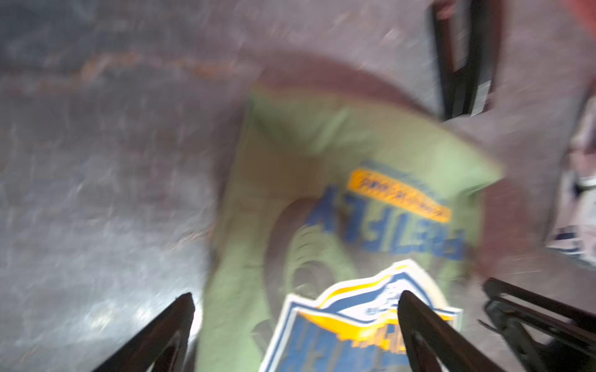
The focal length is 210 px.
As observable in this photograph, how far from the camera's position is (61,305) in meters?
0.122

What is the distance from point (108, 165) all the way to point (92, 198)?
0.020m

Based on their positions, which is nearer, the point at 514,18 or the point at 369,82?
the point at 369,82

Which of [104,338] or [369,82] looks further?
[369,82]

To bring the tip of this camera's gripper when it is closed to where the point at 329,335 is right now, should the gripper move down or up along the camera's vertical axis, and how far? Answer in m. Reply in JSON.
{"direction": "down", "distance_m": 0.047}

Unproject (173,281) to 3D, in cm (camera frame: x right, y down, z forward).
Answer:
(-8.3, 6.1, 14.1)

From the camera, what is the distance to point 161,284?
0.139 m

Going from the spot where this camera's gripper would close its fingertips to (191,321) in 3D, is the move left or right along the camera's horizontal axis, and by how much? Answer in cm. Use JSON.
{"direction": "left", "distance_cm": 4.6}

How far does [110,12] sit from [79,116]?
0.194 feet

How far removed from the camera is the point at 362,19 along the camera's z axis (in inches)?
7.01

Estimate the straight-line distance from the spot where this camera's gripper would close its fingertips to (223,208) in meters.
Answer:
0.083

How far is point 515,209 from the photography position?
0.913 ft

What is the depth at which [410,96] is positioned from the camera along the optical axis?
20.2 cm

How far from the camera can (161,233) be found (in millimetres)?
137

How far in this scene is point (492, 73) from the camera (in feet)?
0.596

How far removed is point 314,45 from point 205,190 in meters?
0.133

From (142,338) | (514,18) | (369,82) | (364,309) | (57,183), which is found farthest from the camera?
(514,18)

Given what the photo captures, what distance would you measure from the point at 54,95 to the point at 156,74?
0.170 feet

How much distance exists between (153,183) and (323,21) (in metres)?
0.169

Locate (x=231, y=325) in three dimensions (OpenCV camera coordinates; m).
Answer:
(-0.044, 0.088, 0.140)

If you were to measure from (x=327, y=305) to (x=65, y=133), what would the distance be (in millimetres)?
187

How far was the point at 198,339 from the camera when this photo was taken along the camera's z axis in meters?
0.146

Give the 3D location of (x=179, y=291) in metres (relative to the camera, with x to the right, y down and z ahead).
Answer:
(-0.080, 0.069, 0.143)

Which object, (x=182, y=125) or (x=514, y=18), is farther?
(x=514, y=18)

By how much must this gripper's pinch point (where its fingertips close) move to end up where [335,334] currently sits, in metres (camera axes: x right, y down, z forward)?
(0.028, 0.047, 0.052)

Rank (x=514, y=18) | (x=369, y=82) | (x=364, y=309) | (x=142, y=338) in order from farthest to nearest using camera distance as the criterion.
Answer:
(x=514, y=18), (x=369, y=82), (x=364, y=309), (x=142, y=338)

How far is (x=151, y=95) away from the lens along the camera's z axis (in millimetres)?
130
